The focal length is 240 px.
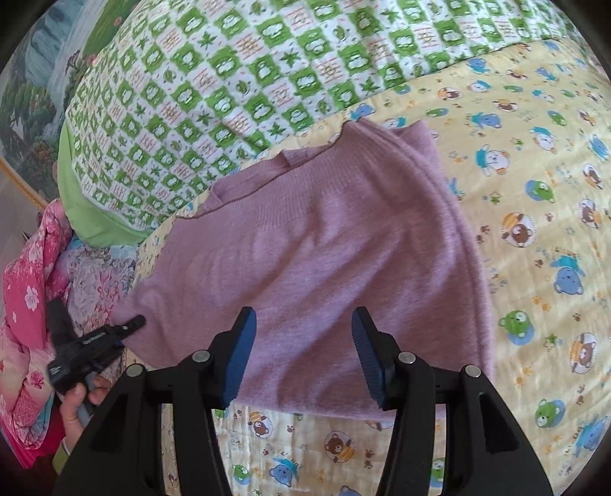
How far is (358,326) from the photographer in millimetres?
104

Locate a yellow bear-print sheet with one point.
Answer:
[543, 198]

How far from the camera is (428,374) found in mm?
64

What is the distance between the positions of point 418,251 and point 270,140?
307mm

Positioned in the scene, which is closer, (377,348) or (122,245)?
(377,348)

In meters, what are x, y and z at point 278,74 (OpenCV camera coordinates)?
(-0.034, -0.250, 0.263)

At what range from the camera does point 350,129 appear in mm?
230

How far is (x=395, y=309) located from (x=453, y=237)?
0.063 meters

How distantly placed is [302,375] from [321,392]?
0.023 metres

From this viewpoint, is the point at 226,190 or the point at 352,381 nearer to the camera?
the point at 352,381

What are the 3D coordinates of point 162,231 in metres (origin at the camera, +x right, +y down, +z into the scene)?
(-0.337, -0.048, 0.490)

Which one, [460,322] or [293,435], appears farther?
[293,435]

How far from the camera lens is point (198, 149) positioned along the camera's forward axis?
359 mm

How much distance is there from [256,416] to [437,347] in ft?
0.628

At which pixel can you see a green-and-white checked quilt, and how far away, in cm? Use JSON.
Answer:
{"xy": [237, 84], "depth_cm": 27.0}

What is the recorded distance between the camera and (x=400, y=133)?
0.202 metres

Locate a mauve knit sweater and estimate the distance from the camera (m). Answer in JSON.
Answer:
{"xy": [313, 251], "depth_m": 0.211}

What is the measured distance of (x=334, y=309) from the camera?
175mm

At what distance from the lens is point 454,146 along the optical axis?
7.05 inches

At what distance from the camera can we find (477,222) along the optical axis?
0.155 m
